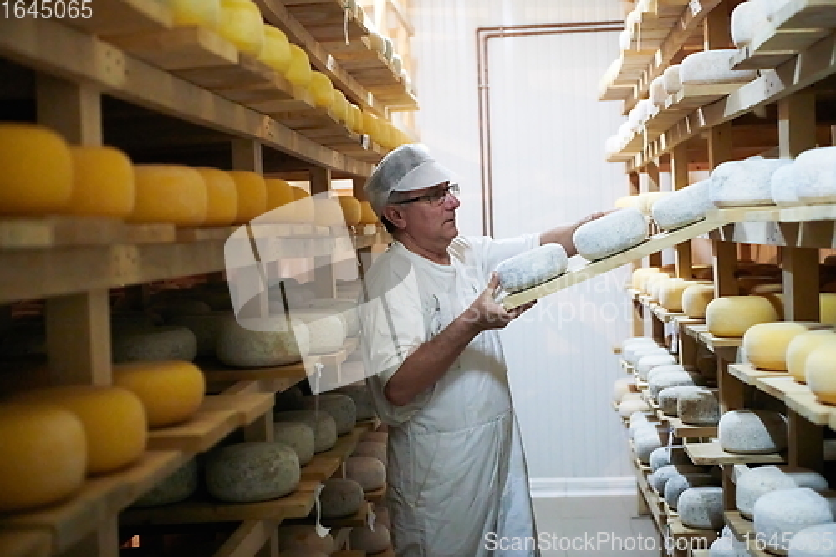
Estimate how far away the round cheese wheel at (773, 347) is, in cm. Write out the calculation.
Endpoints: (746, 330), (807, 330)
Actual size ≈ 15.5 cm
Apparent size = 807 − 746 = 61 px
Focal length ≈ 880 px
Distance from the camera = focal length × actual size / apparent size = 880 × 15.5 / 61 = 223.6 cm
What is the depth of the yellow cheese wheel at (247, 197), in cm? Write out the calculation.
Endpoints: (239, 170), (245, 223)
Actual size ≈ 13.4 cm
Apparent size = √((245 − 239)² + (223 − 170)²) = 53 px
Distance from the camera = focal length × actual size / apparent size = 880 × 13.4 / 53 = 222.5 cm
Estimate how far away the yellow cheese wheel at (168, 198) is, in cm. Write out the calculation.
Endpoints: (135, 196), (207, 196)
Actual size ≈ 13.8 cm
Apparent size = 207 − 135 = 72 px
Distance from the camera = focal length × actual size / apparent size = 880 × 13.8 / 72 = 168.7 cm
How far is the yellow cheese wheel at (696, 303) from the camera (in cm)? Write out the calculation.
Endpoints: (697, 284), (697, 318)
Actual size ≈ 12.4 cm
Apparent size = 318 − 284 = 34 px
Distance from the camera = focal length × actual size / apparent size = 880 × 12.4 / 34 = 320.9 cm
